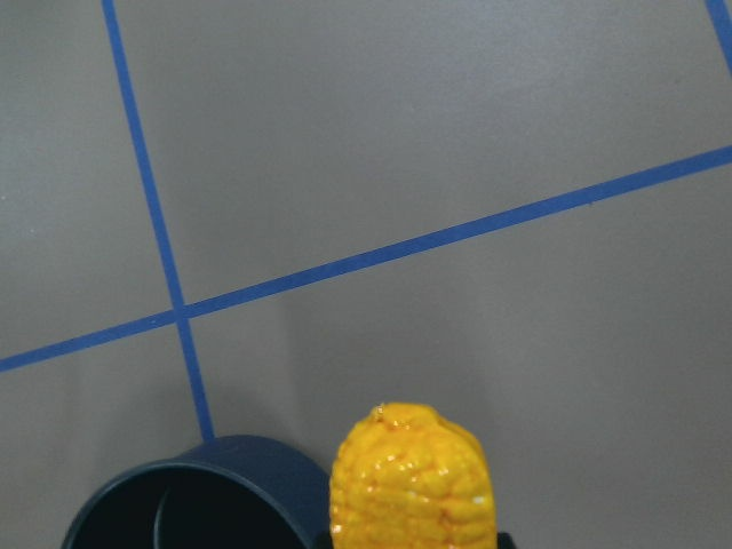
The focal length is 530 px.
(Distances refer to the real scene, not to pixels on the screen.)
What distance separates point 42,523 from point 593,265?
1.473ft

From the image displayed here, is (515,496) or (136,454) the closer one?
(515,496)

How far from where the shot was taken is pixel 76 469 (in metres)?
0.405

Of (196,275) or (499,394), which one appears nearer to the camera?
(499,394)

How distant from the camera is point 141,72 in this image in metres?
0.406

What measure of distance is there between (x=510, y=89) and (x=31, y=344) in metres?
0.409

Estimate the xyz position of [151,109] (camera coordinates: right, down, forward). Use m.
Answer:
(-0.164, -0.125, 0.403)

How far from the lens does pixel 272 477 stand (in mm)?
300

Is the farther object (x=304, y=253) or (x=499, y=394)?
(x=304, y=253)

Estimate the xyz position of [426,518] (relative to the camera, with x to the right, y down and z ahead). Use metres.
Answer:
(0.016, 0.065, 0.138)

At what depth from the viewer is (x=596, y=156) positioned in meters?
0.331

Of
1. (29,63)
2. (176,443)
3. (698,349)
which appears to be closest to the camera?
(698,349)

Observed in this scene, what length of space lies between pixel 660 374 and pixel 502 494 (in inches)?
4.82

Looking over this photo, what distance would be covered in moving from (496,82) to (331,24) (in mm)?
125

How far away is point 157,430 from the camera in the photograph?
0.391 metres

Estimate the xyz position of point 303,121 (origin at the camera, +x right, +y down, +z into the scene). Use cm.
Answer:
(-4.5, -10.7, 37.5)

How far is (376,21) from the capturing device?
1.201 ft

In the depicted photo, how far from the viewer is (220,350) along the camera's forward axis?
0.382m

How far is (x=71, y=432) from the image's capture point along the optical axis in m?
0.407

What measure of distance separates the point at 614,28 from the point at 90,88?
38.4cm

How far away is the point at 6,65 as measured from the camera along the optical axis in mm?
436

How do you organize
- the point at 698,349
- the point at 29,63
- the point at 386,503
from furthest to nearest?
the point at 29,63, the point at 698,349, the point at 386,503

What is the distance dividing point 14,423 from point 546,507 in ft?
1.327
